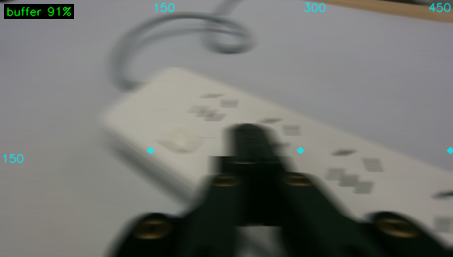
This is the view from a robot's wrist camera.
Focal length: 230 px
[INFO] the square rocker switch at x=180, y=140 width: 1.2 centimeters
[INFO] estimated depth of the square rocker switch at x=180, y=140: 12.6 centimeters
